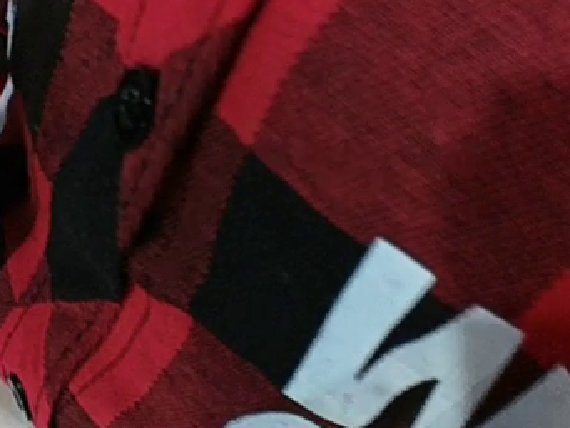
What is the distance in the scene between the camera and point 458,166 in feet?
0.197

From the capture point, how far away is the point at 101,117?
9.4cm

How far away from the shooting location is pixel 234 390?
90 millimetres

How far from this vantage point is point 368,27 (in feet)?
0.201

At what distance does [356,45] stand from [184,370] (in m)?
0.062

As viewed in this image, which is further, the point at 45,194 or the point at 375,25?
the point at 45,194

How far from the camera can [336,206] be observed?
6.9 cm

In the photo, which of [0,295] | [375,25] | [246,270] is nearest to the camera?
[375,25]

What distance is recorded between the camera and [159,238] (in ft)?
0.297

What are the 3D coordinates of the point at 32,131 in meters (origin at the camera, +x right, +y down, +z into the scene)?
(-0.056, -0.018, 0.118)

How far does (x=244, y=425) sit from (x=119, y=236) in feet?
0.126

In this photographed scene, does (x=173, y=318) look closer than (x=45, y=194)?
Yes

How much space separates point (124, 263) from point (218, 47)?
4.4 cm

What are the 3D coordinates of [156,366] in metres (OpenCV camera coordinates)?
(-0.023, 0.028, 0.098)

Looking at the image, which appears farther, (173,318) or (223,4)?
(173,318)

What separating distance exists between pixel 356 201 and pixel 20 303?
3.67 inches

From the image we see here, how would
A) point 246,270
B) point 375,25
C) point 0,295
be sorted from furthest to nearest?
point 0,295
point 246,270
point 375,25

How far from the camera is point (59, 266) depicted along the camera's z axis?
11.3 cm

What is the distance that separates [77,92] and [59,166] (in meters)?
0.017

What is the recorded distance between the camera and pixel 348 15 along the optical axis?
0.203 feet

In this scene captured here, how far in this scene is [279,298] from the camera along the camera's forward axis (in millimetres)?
79

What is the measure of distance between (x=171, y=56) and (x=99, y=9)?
0.076ft

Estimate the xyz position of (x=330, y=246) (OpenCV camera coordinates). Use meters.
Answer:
(0.006, 0.004, 0.072)
